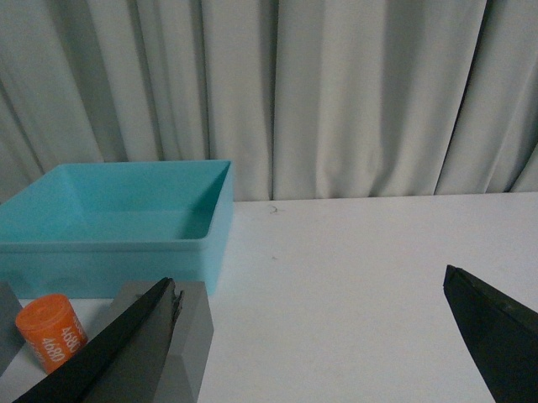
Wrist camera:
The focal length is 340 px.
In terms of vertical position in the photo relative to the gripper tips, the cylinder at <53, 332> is further down.
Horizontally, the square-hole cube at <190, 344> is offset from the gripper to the left.
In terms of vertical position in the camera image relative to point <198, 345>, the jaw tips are further up.
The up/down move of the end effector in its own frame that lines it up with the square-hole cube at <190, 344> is 19 centimetres down.
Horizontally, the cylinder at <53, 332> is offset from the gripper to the left.
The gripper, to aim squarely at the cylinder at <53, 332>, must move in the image down.
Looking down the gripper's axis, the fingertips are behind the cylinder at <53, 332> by 14 centimetres.
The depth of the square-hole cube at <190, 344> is 31 centimetres.
